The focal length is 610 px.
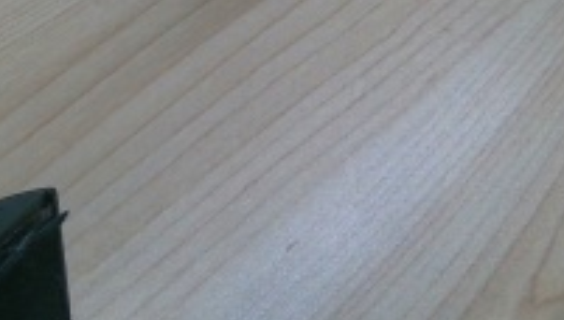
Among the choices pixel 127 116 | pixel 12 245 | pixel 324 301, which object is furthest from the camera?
pixel 127 116

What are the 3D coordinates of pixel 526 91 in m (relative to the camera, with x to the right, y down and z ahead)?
(0.066, -0.019, 0.169)

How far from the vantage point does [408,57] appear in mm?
174

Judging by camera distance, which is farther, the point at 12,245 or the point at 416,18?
the point at 416,18

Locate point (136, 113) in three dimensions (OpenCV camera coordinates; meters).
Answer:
(-0.040, -0.013, 0.167)

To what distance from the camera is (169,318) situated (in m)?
0.142

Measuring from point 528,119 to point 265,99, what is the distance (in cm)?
7.1

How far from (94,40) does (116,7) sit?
0.044 ft

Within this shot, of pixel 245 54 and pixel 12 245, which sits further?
pixel 245 54

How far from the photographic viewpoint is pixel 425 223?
0.500ft

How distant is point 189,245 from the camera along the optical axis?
0.150m

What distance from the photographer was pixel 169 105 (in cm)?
16.8

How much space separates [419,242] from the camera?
0.493 feet

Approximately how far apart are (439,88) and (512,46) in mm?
26

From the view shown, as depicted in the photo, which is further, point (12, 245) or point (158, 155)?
point (158, 155)

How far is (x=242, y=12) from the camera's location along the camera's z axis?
0.182 meters

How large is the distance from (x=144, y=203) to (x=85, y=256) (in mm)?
20

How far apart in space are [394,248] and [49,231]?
0.288ft

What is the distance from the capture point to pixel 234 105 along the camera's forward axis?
0.168m

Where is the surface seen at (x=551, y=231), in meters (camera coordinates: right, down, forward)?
(0.066, 0.018, 0.151)

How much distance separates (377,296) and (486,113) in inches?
2.34

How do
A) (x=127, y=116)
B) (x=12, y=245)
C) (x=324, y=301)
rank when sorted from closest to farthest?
(x=12, y=245)
(x=324, y=301)
(x=127, y=116)

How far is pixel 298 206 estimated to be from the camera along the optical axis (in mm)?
155
